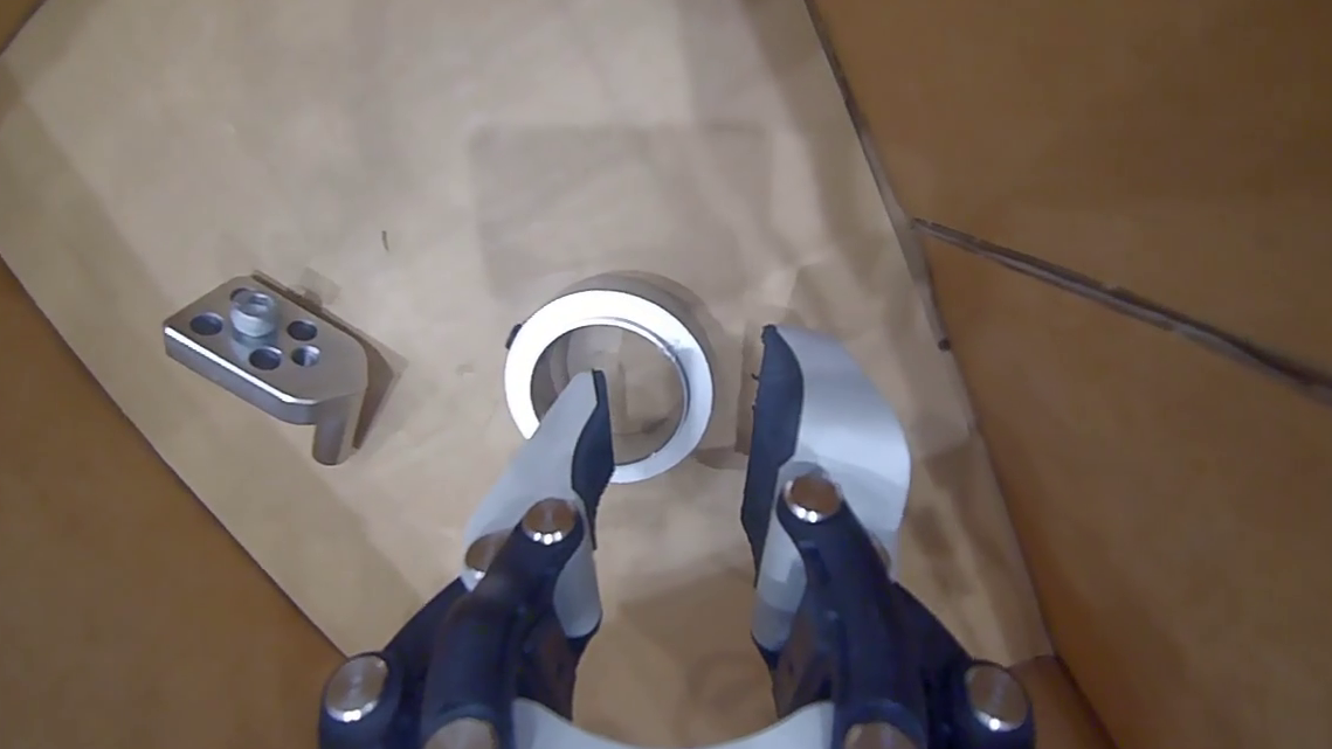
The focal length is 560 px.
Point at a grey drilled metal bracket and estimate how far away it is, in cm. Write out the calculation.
Pixel: (247, 338)
Opposite edges: (248, 400), (310, 311)
Size in pixels = √((310 - 248)² + (400 - 311)²) = 108 px
Physical size ≈ 2.6 cm
Depth = focal length · physical size / size in pixels = 560 · 2.6 / 108 = 13.5 cm
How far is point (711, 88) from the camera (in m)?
0.116
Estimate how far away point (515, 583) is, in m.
0.077
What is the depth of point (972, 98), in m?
0.068
